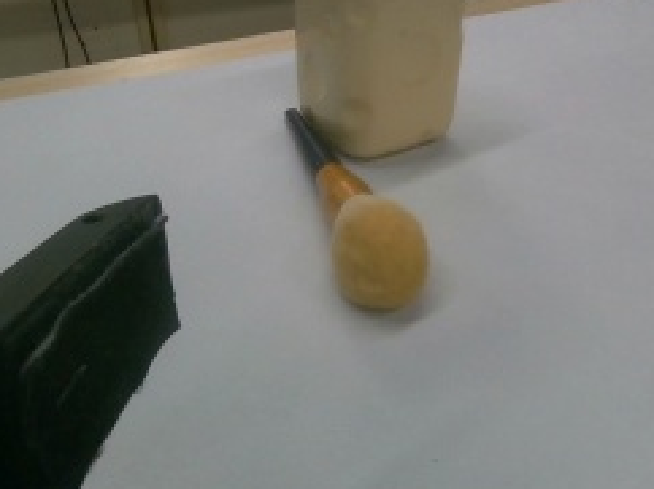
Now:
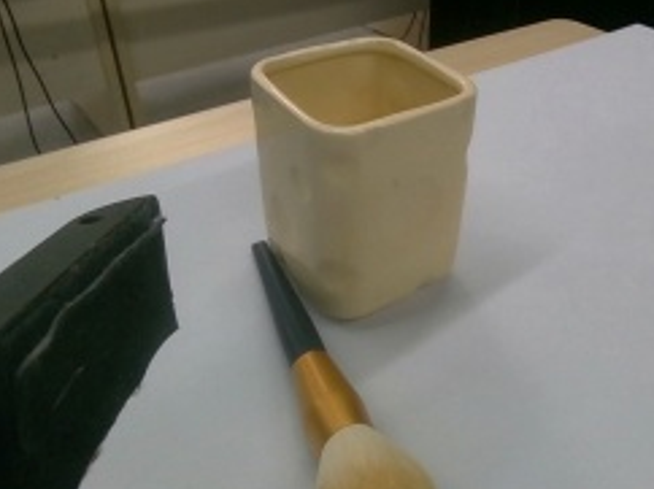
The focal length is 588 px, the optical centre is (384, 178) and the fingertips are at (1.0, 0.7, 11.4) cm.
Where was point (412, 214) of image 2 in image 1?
[416, 65]
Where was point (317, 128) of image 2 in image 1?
out of view
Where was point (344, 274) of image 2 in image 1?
[362, 110]
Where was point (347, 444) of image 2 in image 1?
[357, 200]
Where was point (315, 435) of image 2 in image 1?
[331, 211]
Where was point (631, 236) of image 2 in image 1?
[606, 124]
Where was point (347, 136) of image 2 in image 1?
out of view
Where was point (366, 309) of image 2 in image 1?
[376, 149]
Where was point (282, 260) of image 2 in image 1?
[310, 119]
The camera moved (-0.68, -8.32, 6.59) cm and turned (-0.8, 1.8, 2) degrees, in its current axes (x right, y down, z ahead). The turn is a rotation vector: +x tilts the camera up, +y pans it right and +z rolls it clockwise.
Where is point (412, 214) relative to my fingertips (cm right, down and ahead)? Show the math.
In image 1: (416, 65)
Lens distortion: small
Corrected for the turn = (416, 65) rotated by (0.8, -1.8, -2) degrees = (393, 56)
Parallax in y = 56 - 214 = -158 px
Pixels from centre = 56 - 178 = -122 px
Depth = (focal length × move down - pixels from centre × move ahead) / parallax = (588 × (-8.32) - (-122) × 6.59) / (-158) = (-4892.16 - (-803.98)) / (-158) = -4088.18 / (-158) = 25.9 cm
Right of the camera = (x - centre x) × depth / focal length = (412 - 384) × 25.9 / 588 = 1.2 cm
Down from the camera = (y - centre y) × depth / focal length = (214 - 178) × 25.9 / 588 = 1.6 cm
From the fingertips = (right, down, depth) - fingertips = (1.2, 1.6, 25.9) - (1.0, 0.7, 11.4) = (0.2, 0.9, 14.5) cm
Would closing now pinch that exact spot? no
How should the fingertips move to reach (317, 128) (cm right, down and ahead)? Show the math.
In image 1: out of view, so can't triangulate
Depth ≈ 22.1 cm
Right of the camera = (x - centre x) × depth / focal length = (317 - 384) × 22.1 / 588 = -2.5 cm
Down from the camera = (y - centre y) × depth / focal length = (128 - 178) × 22.1 / 588 = -1.9 cm
From the fingertips = (right, down, depth) - fingertips = (-2.5, -1.9, 22.1) - (1.0, 0.7, 11.4) = (-3.5, -2.6, 10.7) cm
Would closing now pinch that exact spot? no
